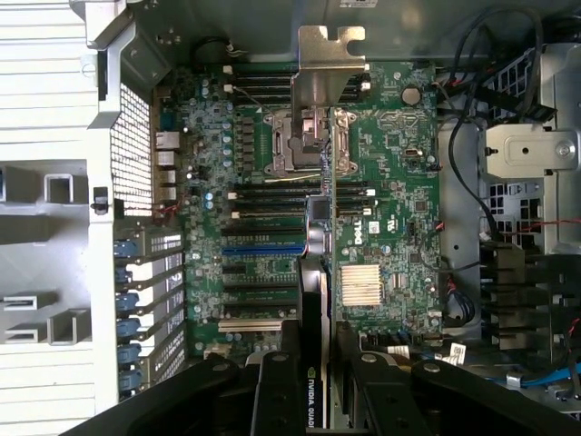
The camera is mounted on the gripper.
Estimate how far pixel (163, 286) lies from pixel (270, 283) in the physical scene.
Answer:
~114 mm
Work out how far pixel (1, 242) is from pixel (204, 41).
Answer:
~277 mm
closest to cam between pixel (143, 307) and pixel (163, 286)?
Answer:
pixel (143, 307)
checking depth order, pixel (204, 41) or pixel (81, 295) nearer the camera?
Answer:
pixel (204, 41)
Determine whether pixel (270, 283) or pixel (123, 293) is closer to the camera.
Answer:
pixel (123, 293)
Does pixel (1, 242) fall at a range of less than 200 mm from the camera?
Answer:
no
